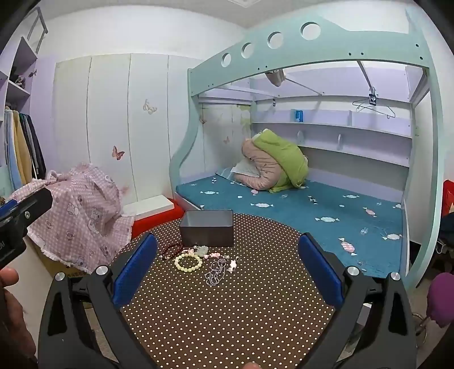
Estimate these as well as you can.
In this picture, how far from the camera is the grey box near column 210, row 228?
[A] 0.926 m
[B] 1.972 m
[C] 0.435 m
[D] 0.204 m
C
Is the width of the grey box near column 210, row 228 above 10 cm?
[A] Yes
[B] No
A
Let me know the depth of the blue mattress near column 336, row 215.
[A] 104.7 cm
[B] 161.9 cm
A
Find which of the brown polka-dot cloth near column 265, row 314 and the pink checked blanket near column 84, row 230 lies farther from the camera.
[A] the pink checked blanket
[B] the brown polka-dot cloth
A
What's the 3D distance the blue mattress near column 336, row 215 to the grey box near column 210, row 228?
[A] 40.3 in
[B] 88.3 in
A
